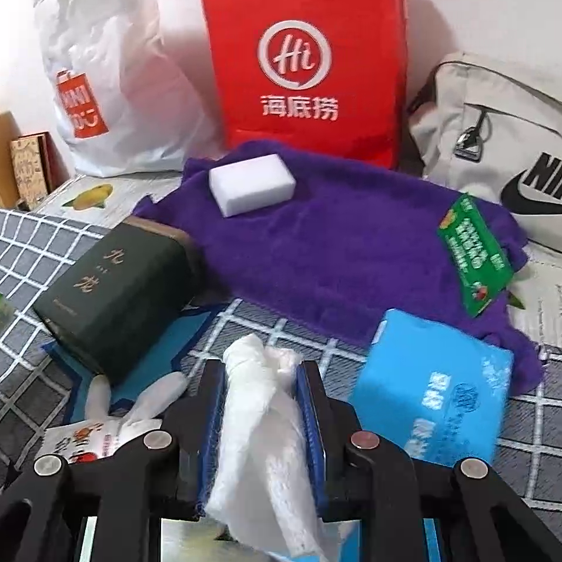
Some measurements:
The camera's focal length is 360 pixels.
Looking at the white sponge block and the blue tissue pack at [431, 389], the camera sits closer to the blue tissue pack.
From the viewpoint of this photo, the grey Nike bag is two hundred eighty-six millimetres away.
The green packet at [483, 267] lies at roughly two hundred sixty millimetres from the camera.
